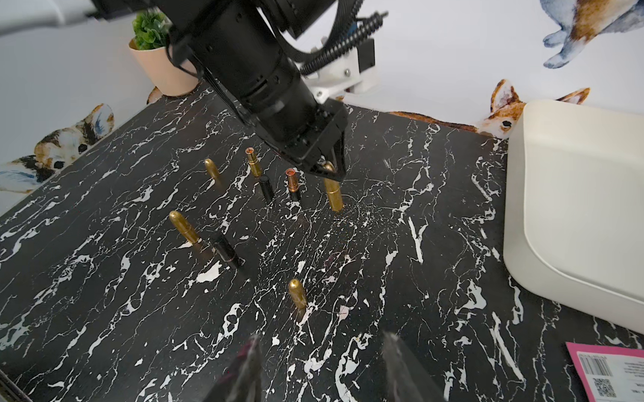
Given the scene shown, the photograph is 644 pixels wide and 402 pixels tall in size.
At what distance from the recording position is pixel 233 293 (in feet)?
1.25

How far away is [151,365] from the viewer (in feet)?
1.09

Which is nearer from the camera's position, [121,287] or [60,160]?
[121,287]

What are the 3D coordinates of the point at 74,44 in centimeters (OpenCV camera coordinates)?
(-57.3, -33.9, 59.7)

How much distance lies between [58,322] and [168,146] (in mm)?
360

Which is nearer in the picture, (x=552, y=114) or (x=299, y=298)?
(x=299, y=298)

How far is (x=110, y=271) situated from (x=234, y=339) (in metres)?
0.25

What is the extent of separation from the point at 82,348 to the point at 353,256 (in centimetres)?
40.0

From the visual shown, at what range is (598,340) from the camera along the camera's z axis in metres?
0.31

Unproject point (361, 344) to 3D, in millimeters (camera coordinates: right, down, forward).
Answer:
(53, 177, 330)

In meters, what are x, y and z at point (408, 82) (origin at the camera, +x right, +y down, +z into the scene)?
(0.199, -0.251, 0.579)

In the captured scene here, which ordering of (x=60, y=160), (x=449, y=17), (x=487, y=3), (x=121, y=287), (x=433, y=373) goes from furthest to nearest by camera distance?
1. (x=60, y=160)
2. (x=449, y=17)
3. (x=487, y=3)
4. (x=121, y=287)
5. (x=433, y=373)

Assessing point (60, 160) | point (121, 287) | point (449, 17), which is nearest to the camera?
point (121, 287)

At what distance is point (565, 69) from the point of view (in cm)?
44.7

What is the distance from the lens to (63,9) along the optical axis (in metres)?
0.12

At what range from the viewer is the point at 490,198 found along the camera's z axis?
449mm

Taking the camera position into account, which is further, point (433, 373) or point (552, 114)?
point (552, 114)

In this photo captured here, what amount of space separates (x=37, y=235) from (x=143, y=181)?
0.19 m

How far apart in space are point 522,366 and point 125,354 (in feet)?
1.69

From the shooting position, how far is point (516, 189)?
388 mm

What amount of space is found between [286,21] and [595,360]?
480 millimetres

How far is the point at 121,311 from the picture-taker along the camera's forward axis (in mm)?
376

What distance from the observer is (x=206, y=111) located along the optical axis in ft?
2.18
